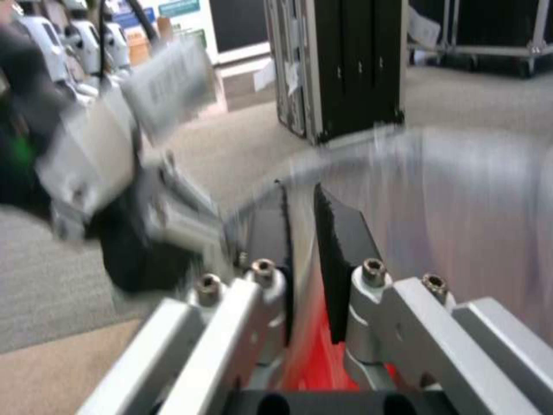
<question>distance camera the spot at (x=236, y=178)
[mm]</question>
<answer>about 1440 mm</answer>
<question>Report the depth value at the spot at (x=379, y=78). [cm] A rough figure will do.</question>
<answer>about 136 cm</answer>
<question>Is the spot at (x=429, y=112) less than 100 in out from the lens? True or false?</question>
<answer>true</answer>
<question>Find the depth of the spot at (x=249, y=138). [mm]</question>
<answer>about 1918 mm</answer>
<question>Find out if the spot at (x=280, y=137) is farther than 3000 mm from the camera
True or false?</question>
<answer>false</answer>
